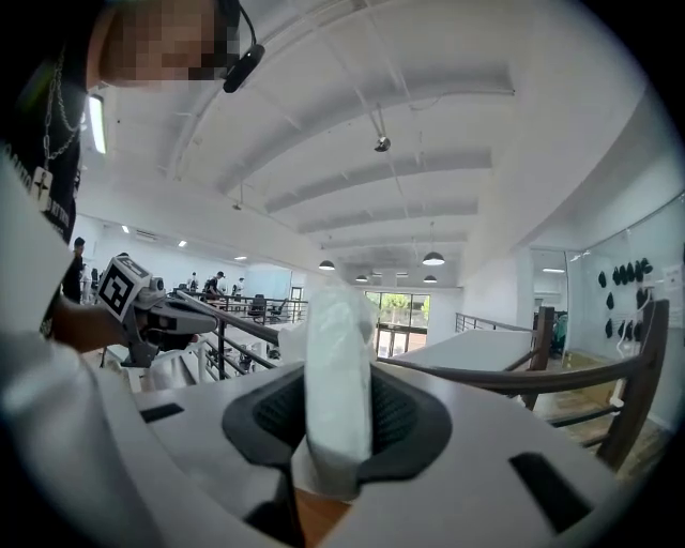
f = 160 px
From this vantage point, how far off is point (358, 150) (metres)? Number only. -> 2.3
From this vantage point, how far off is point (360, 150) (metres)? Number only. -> 2.3
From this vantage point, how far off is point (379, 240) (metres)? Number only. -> 5.3
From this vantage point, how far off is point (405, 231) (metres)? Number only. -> 4.8
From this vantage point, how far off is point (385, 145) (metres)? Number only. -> 1.4
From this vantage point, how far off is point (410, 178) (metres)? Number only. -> 2.8
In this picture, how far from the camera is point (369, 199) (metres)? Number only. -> 3.7
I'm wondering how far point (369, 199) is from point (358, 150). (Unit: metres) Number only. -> 1.4
